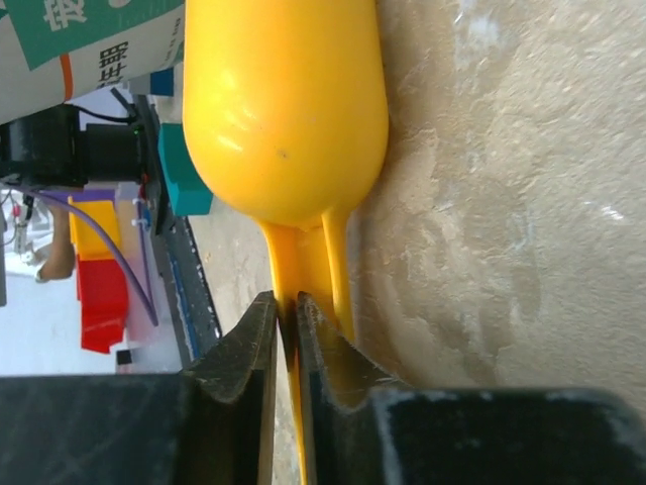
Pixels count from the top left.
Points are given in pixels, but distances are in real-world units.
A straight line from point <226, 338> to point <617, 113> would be 8.9 cm long.
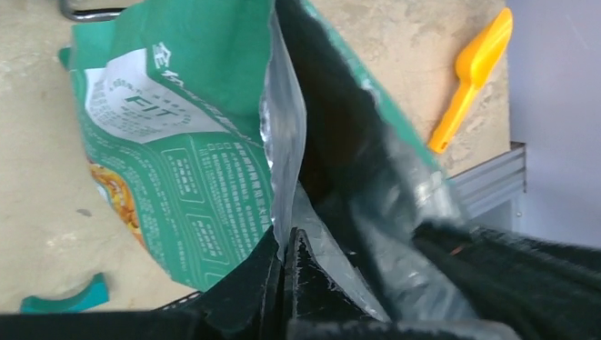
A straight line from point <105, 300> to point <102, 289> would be 1.2 cm long.
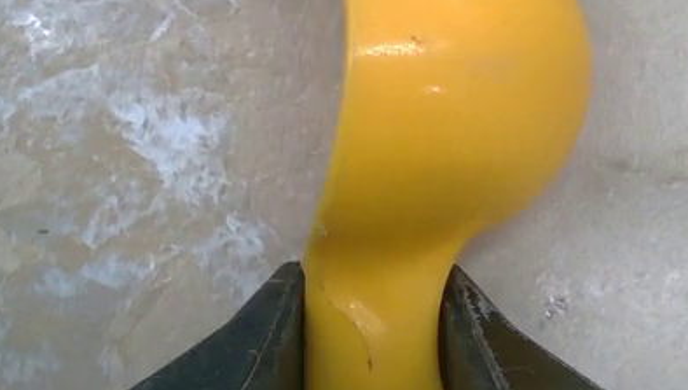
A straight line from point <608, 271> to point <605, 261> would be 0.2 cm long.
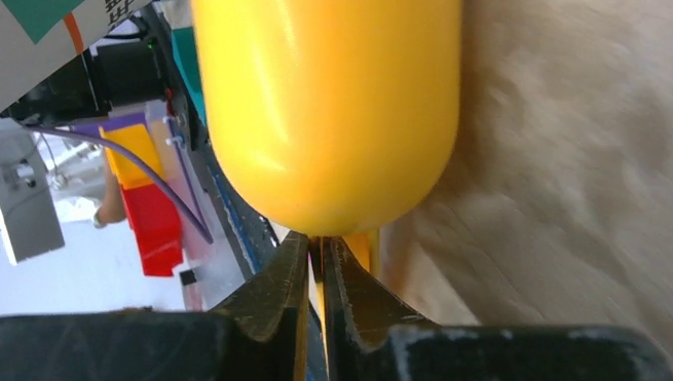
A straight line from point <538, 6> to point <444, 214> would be 6.3 cm long.
